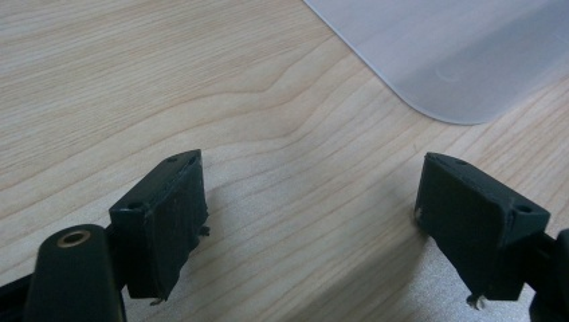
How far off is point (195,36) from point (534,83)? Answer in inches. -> 8.1
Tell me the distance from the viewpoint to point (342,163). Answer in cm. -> 14.4
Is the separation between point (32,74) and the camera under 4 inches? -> No
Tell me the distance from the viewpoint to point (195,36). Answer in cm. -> 17.7
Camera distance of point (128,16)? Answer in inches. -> 7.2
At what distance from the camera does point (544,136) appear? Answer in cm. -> 15.7
